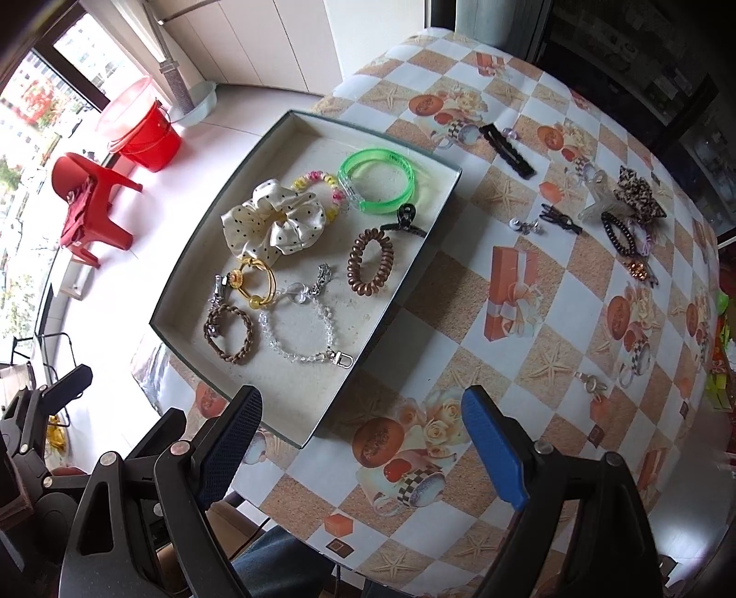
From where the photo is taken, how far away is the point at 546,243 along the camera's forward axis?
0.244 metres

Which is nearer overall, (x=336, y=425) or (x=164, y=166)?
(x=336, y=425)

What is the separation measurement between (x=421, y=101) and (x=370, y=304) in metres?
0.276

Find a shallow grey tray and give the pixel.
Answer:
(370, 320)

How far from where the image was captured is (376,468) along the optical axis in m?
0.235

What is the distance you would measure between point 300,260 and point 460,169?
176mm

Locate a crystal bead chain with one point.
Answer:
[299,340]

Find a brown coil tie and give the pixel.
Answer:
(370, 262)

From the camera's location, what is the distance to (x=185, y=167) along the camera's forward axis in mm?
1026

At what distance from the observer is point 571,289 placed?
0.767 feet

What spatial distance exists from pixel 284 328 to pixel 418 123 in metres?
0.281

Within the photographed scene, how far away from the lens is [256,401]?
10.8 centimetres

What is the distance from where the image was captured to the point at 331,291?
0.844ft

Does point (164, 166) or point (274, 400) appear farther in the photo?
point (164, 166)

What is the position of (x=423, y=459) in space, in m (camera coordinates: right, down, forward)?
(0.058, 0.134, 0.231)

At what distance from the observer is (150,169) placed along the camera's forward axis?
103.1cm

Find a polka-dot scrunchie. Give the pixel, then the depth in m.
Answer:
[275, 221], 0.255 m

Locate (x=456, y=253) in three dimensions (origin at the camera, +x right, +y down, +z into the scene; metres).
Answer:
(0.091, -0.058, 0.255)

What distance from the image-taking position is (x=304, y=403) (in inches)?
9.77

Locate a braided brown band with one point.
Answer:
(229, 335)

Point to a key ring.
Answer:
(590, 382)

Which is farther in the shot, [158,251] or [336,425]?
[158,251]

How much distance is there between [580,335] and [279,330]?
0.995 feet
